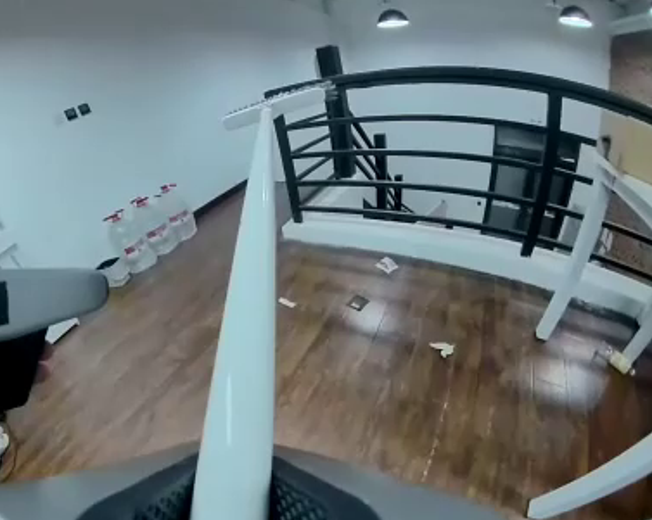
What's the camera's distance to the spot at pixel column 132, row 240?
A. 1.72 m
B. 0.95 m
A.
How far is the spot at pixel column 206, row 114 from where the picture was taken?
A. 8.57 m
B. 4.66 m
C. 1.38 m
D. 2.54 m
D.
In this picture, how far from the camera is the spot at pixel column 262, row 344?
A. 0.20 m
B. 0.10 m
B.
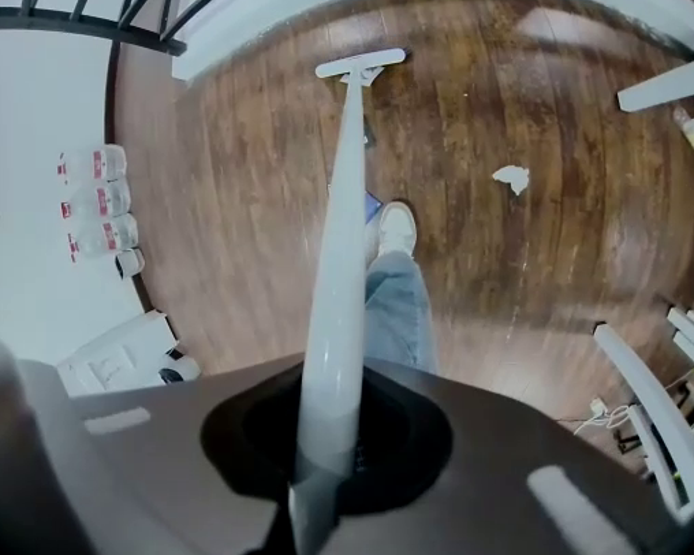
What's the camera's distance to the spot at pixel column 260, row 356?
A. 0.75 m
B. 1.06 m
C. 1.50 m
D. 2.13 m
B.
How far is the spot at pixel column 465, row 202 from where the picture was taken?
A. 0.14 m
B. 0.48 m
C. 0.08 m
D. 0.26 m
B.
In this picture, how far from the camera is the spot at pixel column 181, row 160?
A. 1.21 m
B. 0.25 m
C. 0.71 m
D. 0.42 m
C.
